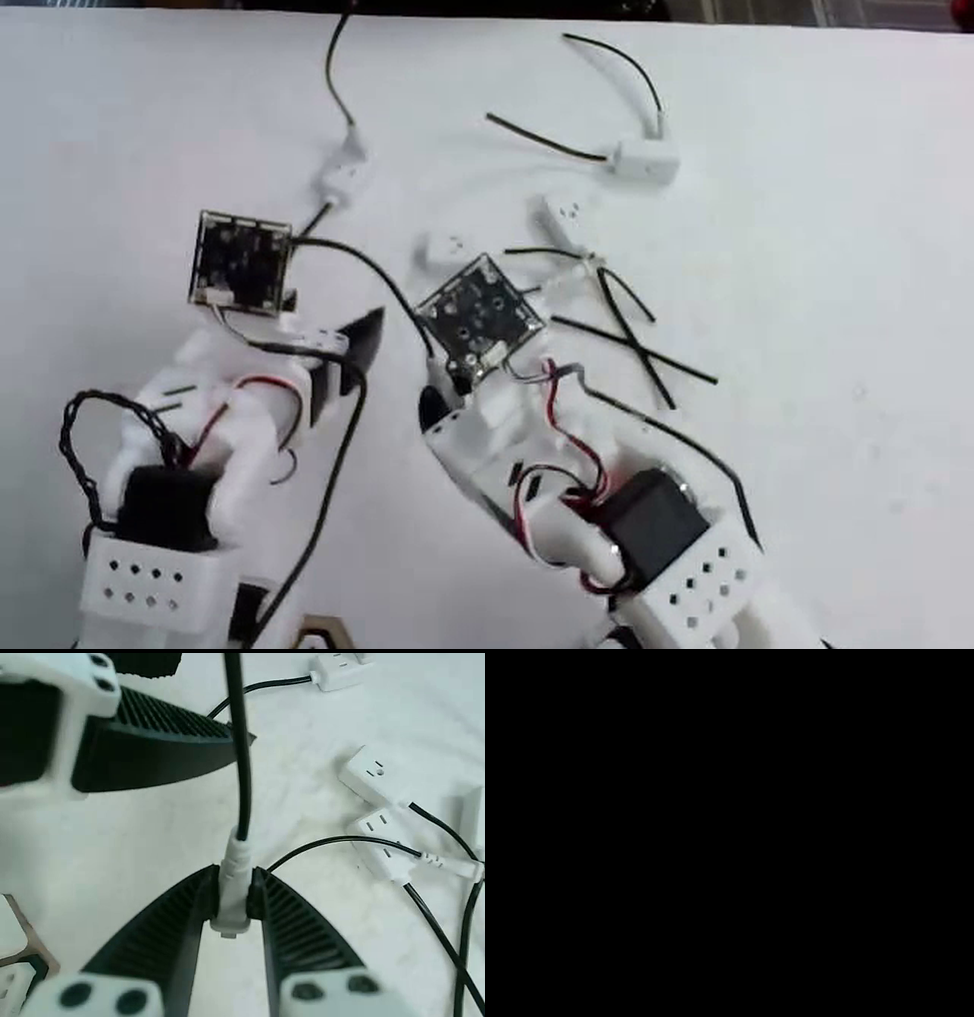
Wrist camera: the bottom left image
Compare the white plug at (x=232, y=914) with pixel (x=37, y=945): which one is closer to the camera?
the white plug at (x=232, y=914)

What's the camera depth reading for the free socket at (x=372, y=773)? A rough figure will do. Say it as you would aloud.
twenty-seven centimetres

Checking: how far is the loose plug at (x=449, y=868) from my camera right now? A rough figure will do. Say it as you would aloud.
twenty-six centimetres

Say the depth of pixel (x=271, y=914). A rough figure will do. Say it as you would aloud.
eleven centimetres

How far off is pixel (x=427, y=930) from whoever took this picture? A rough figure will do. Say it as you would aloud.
twenty-five centimetres

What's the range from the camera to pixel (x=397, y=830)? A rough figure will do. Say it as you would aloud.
twenty-six centimetres

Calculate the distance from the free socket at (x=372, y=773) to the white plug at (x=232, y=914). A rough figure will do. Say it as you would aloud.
twenty centimetres

